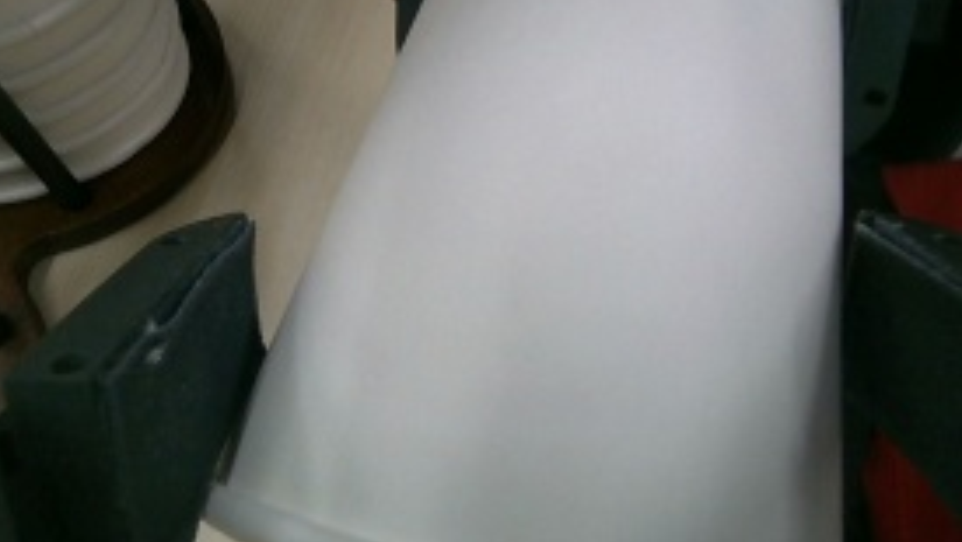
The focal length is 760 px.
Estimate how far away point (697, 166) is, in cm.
7.5
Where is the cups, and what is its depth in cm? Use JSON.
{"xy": [592, 222], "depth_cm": 7.0}
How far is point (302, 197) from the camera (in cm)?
21.8
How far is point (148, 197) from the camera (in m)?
0.203
